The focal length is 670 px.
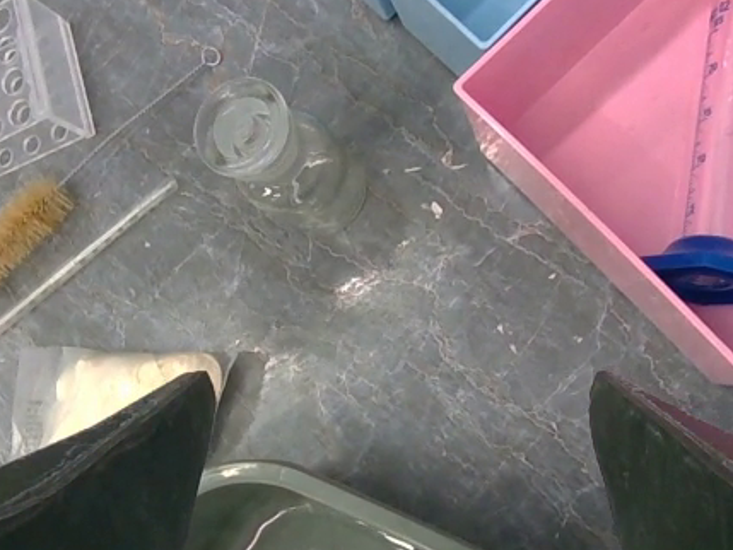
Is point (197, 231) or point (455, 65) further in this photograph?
point (197, 231)

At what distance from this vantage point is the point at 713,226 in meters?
0.245

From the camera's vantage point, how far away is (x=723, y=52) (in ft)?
0.859

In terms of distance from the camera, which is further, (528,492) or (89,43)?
(89,43)

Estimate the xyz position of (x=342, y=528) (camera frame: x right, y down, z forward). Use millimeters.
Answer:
(-11, 117, 304)

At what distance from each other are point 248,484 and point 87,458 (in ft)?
0.564

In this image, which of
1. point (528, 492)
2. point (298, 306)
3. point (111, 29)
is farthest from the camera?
point (111, 29)

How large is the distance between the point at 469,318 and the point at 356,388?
6.3cm

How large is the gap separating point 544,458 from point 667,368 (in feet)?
0.216

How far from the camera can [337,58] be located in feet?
1.133

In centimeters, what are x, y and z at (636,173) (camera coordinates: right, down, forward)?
(11.8, -4.5, 28.7)

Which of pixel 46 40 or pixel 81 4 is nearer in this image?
pixel 46 40

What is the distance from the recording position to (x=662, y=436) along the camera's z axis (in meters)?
0.104

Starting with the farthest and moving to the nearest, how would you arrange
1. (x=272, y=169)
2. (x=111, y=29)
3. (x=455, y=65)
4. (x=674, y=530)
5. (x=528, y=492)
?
(x=111, y=29)
(x=455, y=65)
(x=528, y=492)
(x=272, y=169)
(x=674, y=530)

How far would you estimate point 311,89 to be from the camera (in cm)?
34.7

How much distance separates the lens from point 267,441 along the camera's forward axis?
1.066ft

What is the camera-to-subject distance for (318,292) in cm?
32.9

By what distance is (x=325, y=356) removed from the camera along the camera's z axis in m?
0.323

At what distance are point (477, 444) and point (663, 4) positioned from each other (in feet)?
0.703

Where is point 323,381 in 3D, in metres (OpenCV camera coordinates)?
(-0.020, 0.051, 0.321)

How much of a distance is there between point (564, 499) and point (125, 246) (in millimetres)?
256

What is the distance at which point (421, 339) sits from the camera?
1.018 feet

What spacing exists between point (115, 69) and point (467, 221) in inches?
8.65
